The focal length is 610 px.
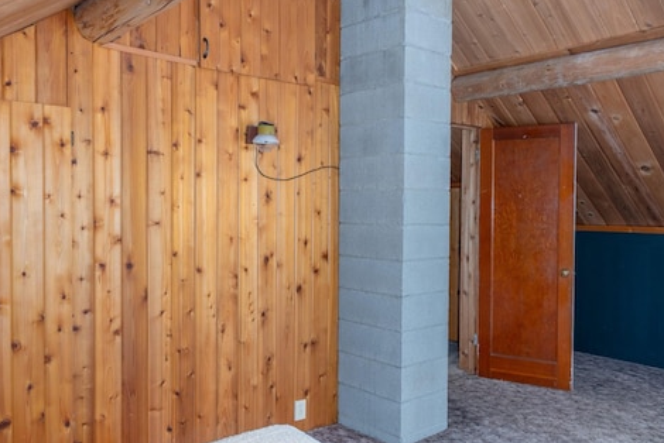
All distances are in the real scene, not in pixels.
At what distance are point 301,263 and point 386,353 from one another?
71 centimetres

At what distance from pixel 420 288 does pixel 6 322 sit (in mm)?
2056

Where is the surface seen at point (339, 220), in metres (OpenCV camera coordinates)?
(0.05, 0.00, 3.74)

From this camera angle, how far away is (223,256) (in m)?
3.24

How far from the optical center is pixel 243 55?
330 centimetres

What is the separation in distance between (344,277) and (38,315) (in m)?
1.72

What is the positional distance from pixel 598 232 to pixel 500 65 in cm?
203

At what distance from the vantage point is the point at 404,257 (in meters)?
3.32

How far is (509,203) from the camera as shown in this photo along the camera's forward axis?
481 centimetres

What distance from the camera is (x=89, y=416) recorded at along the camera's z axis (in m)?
2.79

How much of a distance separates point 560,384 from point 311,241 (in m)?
2.27

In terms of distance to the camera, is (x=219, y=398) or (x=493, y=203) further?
(x=493, y=203)

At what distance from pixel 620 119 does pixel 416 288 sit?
2067 mm

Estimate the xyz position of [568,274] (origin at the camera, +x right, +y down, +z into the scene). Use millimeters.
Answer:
(1757, 394, 4512)

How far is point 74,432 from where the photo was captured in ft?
9.00

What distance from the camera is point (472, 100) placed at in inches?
187

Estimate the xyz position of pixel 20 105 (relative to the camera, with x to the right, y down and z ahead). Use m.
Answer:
(-1.33, -0.50, 2.59)

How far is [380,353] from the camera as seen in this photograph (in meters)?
3.45

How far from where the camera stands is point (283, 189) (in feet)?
11.4

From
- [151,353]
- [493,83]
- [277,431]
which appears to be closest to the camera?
[277,431]

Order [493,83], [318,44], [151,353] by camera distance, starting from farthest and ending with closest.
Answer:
[493,83] > [318,44] > [151,353]

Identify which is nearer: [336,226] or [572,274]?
[336,226]

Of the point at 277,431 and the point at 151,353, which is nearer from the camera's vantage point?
the point at 277,431
